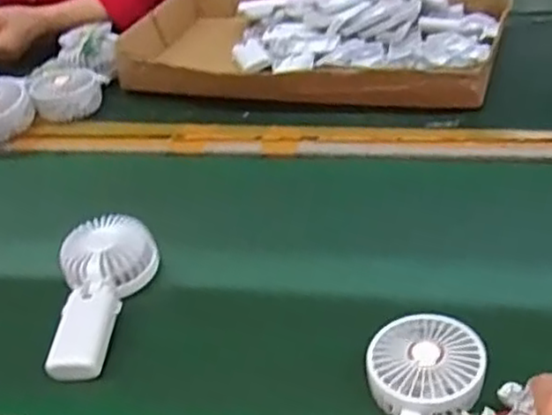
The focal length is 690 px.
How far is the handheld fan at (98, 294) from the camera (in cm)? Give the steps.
Edge pixels: (114, 213), (92, 380)
Actual span: about 15.1 cm
Span in pixels = sqrt((114 - 92)^2 + (380 - 213)^2) = 168 px
Distance from the camera = focal length * actual span / span in pixels = 690 * 15.1 / 168 = 62.0 cm
